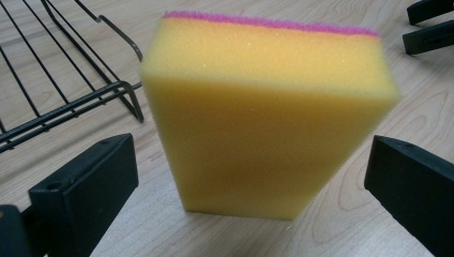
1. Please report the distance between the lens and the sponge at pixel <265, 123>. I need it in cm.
7.0 centimeters
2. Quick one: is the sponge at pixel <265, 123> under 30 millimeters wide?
Nope
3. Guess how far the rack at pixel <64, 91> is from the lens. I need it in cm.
20.0 centimeters
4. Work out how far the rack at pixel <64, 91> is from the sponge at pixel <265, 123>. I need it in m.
0.202 meters
